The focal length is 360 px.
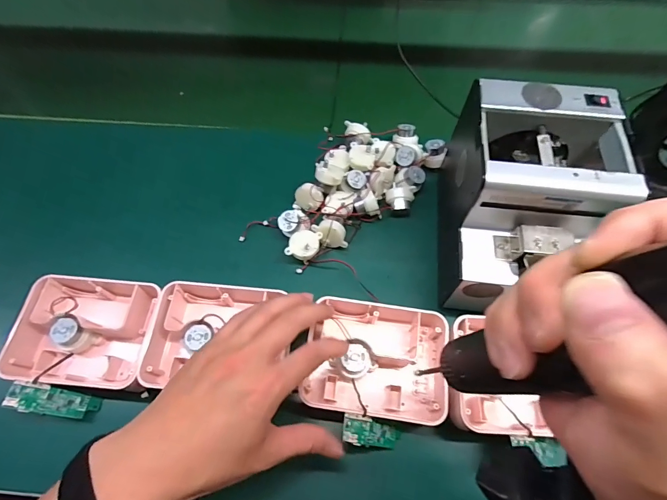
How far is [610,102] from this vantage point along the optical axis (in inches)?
12.62

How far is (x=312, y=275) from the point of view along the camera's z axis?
409mm

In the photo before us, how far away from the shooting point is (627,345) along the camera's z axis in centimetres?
9.5

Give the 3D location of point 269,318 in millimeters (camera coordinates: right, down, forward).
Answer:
(-49, 52, 279)

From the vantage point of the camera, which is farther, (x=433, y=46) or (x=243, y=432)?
(x=433, y=46)

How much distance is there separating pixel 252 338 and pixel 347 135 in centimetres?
30.4

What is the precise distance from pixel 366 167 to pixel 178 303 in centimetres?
25.7

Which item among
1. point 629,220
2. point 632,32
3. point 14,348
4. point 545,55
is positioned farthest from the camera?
point 545,55

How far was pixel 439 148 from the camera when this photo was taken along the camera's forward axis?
451 millimetres

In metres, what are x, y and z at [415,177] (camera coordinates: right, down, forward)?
(0.097, -0.086, 0.432)

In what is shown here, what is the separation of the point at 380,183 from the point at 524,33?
0.831m

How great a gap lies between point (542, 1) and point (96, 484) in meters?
1.190

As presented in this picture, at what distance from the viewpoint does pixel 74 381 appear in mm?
333

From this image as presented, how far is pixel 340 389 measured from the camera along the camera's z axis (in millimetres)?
353

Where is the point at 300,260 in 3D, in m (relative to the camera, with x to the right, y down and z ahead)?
(-0.037, 0.011, 0.406)

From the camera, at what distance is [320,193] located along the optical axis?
16.35 inches

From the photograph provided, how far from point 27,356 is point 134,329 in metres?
0.101

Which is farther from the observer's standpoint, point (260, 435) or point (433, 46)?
point (433, 46)

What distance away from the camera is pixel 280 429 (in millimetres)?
258

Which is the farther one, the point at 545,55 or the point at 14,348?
the point at 545,55

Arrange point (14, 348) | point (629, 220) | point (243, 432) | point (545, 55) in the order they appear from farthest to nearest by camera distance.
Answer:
1. point (545, 55)
2. point (14, 348)
3. point (243, 432)
4. point (629, 220)

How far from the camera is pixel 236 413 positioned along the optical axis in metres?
0.232
